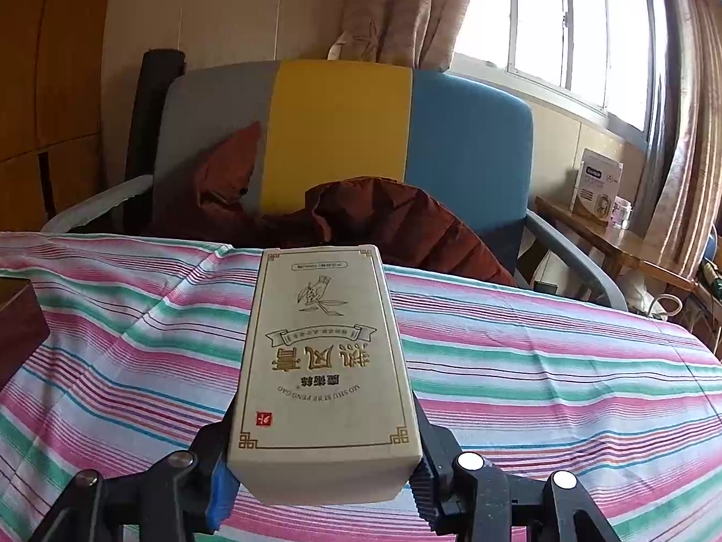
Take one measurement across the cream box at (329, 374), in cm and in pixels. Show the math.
Physical span ≈ 4.9 cm
Endpoints: (240, 378), (405, 372)
Apparent span = sqrt((405 - 240)^2 + (378 - 372)^2) = 165 px
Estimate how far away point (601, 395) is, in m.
0.215
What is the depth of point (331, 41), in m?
0.856
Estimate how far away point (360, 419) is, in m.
0.085
